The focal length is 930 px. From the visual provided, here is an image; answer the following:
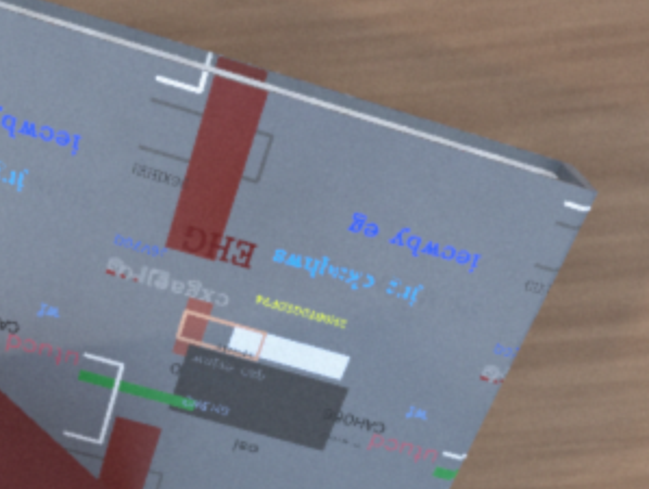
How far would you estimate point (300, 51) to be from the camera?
151mm

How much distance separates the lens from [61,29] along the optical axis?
0.13 metres

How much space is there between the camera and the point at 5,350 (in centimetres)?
15.0

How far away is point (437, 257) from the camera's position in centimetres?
14.9

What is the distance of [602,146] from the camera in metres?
0.16

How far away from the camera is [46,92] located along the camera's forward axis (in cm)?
13.5
